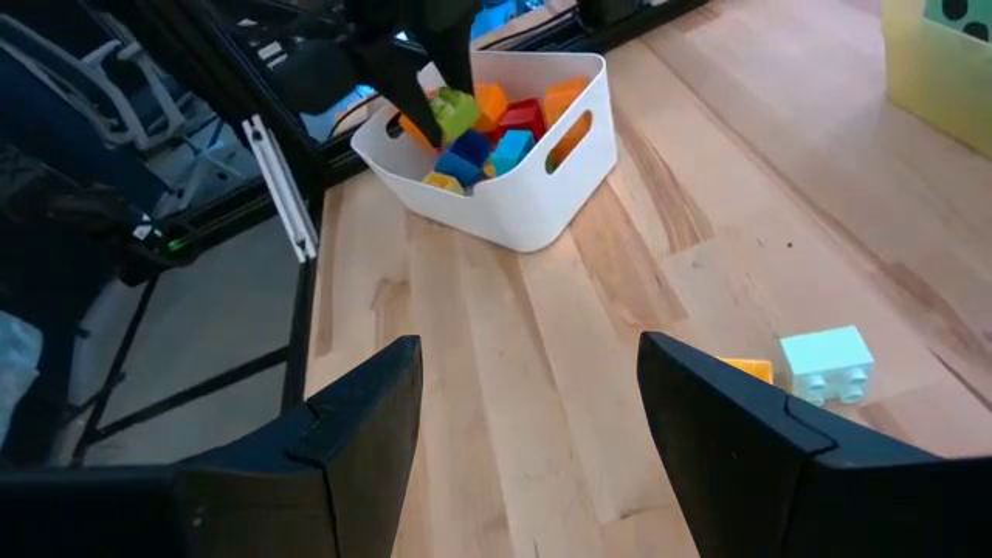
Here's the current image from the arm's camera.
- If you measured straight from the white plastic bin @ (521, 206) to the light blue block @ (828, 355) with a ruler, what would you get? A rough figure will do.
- 19 centimeters
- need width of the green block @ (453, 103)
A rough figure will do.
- 3 centimeters
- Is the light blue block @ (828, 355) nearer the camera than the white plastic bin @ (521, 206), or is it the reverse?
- the light blue block
